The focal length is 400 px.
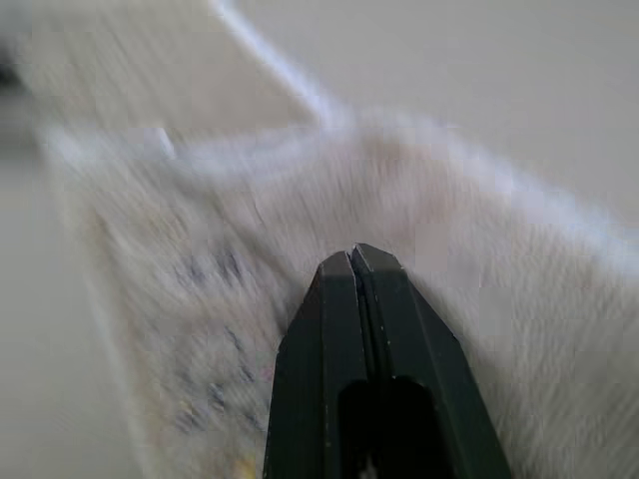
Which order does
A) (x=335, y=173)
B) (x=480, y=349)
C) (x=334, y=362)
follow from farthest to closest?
(x=335, y=173), (x=480, y=349), (x=334, y=362)

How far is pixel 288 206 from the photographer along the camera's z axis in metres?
0.116

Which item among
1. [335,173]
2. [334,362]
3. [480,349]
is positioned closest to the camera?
[334,362]

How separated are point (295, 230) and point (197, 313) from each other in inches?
1.32

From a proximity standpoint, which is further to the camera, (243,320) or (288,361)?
(243,320)

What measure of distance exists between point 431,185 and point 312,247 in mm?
44

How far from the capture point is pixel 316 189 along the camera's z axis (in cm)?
12.0

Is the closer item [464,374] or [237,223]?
[464,374]

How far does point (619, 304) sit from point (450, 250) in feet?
0.126

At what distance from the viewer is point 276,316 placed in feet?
0.305

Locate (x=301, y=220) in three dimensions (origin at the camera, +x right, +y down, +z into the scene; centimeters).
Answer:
(-0.4, -0.5, 11.2)

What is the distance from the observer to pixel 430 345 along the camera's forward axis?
0.063 meters

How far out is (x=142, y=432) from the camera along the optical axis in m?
0.086

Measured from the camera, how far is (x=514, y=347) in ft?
0.276

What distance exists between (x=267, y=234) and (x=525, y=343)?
0.068 meters

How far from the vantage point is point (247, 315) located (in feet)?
0.308

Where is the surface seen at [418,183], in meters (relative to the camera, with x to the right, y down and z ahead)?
(0.032, -0.017, 0.120)

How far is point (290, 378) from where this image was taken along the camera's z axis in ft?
0.199

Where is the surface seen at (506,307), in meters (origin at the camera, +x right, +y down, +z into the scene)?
(0.044, 0.016, 0.090)

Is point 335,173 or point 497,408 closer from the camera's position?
point 497,408

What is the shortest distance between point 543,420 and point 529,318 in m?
0.022

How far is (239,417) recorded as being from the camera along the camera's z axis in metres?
0.084
